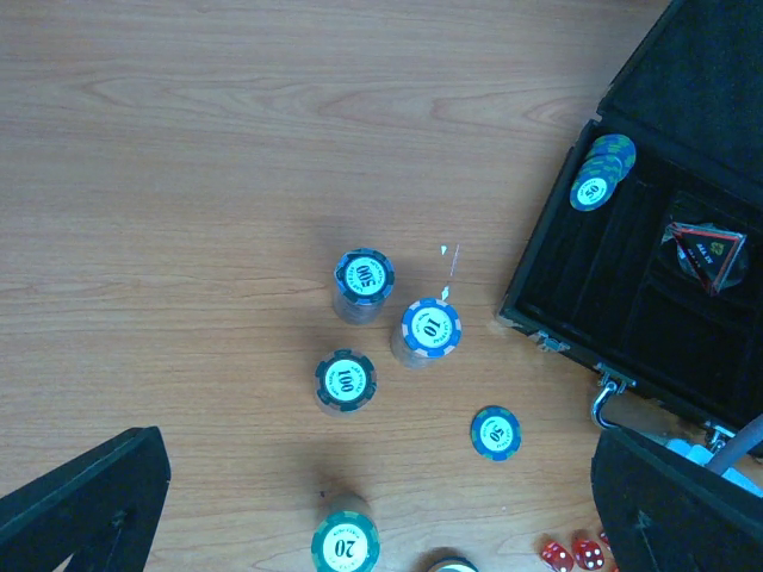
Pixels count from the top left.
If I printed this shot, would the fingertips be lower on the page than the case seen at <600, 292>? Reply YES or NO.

YES.

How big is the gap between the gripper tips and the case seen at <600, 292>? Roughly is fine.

355 mm in a straight line.

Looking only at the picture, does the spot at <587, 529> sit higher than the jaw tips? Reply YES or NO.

NO.

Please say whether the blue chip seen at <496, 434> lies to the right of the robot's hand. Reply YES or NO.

YES

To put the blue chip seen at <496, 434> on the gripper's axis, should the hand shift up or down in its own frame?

It's down in the gripper's frame.

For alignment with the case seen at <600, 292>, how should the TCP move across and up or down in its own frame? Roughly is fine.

It's 187 mm right and 97 mm down.

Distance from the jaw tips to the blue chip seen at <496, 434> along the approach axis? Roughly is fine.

Estimated 208 mm.

